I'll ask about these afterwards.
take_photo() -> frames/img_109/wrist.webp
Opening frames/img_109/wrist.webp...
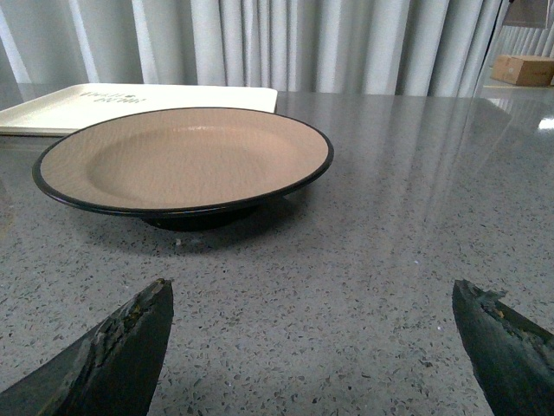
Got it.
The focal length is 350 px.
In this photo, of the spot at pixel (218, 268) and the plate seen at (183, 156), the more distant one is the plate seen at (183, 156).
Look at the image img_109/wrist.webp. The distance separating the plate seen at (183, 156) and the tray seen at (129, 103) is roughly 14 inches.
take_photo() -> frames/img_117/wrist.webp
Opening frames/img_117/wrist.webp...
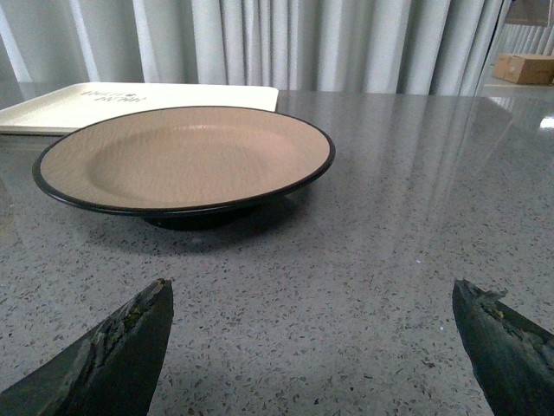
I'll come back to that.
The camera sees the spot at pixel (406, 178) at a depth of 13 inches.
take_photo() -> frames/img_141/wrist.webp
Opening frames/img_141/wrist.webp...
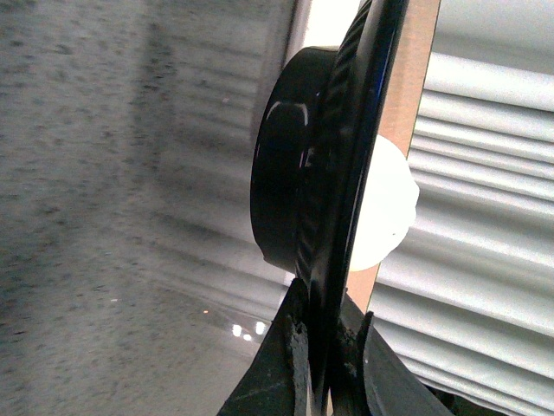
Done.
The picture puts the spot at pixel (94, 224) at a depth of 5 inches.
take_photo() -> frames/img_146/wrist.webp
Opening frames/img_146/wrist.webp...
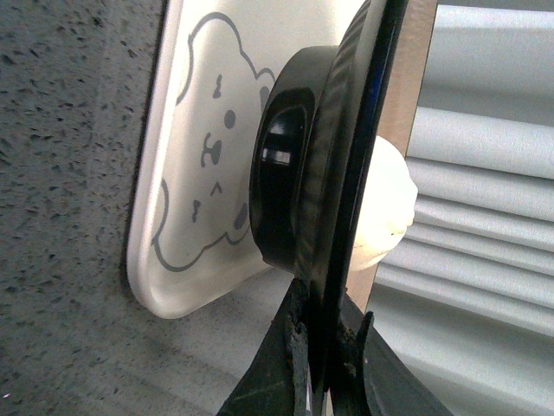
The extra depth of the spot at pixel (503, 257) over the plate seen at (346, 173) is 11 inches.
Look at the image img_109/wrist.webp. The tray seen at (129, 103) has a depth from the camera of 24 inches.
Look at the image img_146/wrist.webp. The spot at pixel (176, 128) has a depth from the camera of 5 inches.
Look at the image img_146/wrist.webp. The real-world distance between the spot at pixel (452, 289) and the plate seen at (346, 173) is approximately 14 inches.
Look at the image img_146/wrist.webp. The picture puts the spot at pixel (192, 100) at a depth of 5 inches.
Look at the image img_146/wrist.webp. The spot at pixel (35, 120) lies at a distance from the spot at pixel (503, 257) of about 15 inches.
